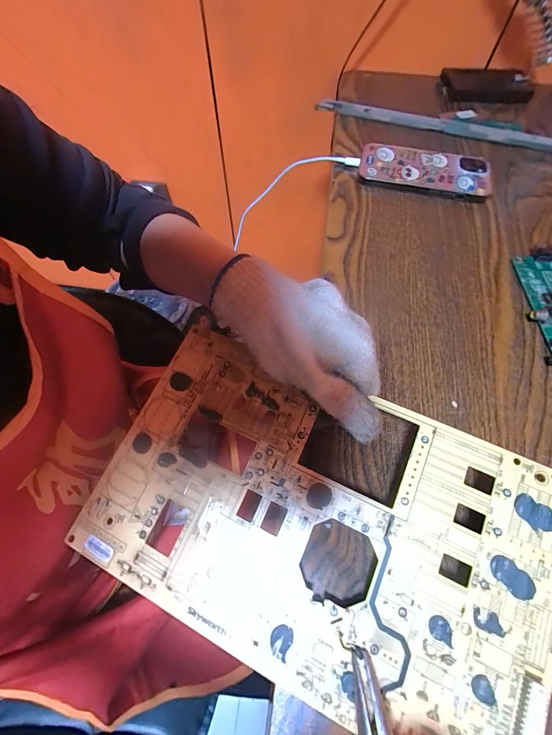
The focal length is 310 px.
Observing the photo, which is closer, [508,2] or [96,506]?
[96,506]

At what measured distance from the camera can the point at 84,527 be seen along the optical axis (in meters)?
0.199

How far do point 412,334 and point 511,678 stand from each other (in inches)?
8.45

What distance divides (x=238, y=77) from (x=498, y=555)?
0.823 metres

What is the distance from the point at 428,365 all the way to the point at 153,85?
820mm

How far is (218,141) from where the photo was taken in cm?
69.1

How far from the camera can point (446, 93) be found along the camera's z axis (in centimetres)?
41.2

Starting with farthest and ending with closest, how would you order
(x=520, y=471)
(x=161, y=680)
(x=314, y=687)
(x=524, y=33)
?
(x=524, y=33)
(x=161, y=680)
(x=520, y=471)
(x=314, y=687)

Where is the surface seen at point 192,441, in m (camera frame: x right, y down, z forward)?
(-0.057, 0.051, 0.211)

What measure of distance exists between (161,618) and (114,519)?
15.9 cm

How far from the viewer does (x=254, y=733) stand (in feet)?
2.099

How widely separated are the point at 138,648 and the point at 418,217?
498mm

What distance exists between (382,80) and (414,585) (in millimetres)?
654

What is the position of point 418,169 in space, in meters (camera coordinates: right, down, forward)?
(0.157, -0.218, 0.337)

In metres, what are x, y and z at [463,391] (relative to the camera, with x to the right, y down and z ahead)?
(0.146, 0.019, 0.238)

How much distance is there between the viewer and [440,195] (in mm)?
333

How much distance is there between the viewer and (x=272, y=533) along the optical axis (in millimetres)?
186

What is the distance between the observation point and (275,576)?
0.179 metres

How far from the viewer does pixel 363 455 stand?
21.8 cm

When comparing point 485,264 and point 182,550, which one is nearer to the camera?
point 182,550

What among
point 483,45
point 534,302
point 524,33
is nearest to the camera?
point 534,302

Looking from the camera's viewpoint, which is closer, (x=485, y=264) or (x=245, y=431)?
(x=245, y=431)

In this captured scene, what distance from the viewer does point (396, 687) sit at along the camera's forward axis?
0.522 ft
